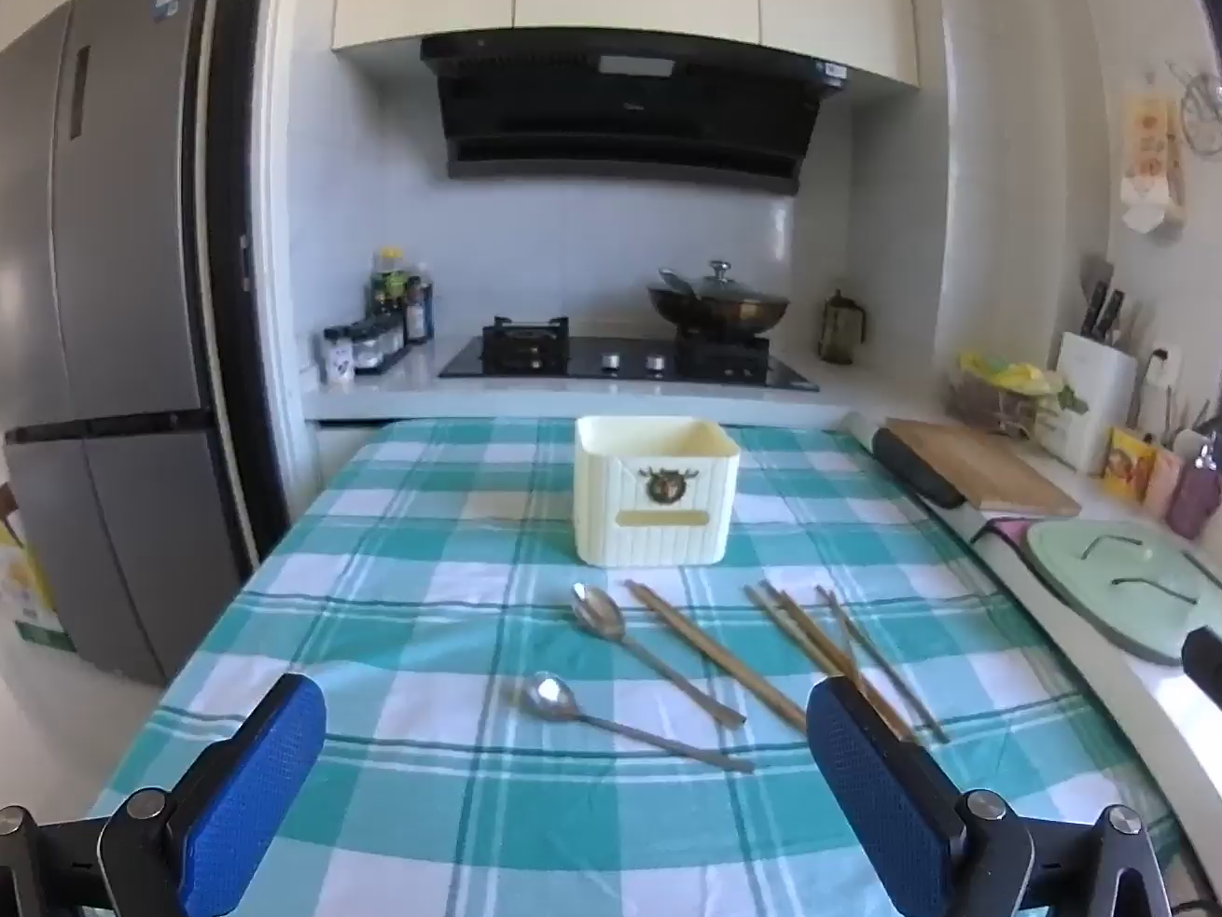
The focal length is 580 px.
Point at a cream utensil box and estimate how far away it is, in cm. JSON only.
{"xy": [652, 482], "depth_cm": 55.5}
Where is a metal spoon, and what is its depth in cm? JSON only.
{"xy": [595, 613], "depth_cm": 50.7}
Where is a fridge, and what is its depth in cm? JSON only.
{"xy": [113, 491], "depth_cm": 102.4}
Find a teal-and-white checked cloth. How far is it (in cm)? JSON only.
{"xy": [481, 882], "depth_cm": 28.8}
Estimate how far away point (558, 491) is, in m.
0.764
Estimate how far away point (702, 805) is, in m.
0.340
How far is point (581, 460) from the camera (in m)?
0.579
